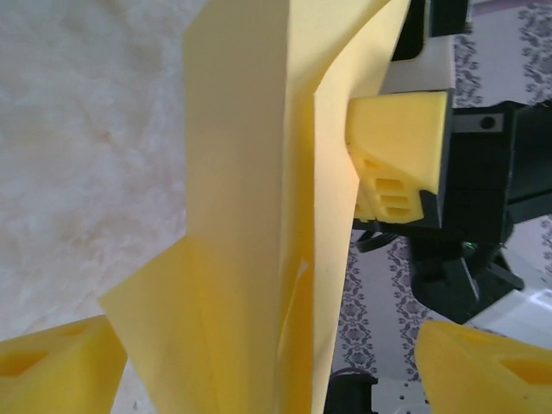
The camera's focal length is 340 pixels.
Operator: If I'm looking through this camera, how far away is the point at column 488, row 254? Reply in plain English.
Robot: The point at column 488, row 254 lies at roughly 22.8 cm from the camera.
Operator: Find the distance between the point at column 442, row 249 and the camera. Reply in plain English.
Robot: The point at column 442, row 249 appears at a camera distance of 22.8 cm.
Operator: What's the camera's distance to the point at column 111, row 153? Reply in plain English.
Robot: The distance between the lens and the point at column 111, row 153 is 28.1 cm.
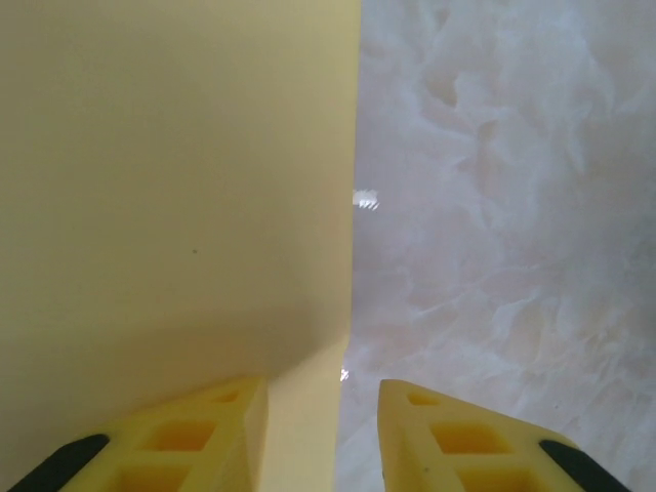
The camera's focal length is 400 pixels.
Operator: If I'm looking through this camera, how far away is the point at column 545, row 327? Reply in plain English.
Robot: The point at column 545, row 327 lies at roughly 15.9 cm from the camera.
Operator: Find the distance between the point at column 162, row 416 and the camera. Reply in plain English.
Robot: The point at column 162, row 416 appears at a camera distance of 7.0 cm.
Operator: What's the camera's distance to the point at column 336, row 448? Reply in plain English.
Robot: The distance between the lens and the point at column 336, row 448 is 12.3 cm.
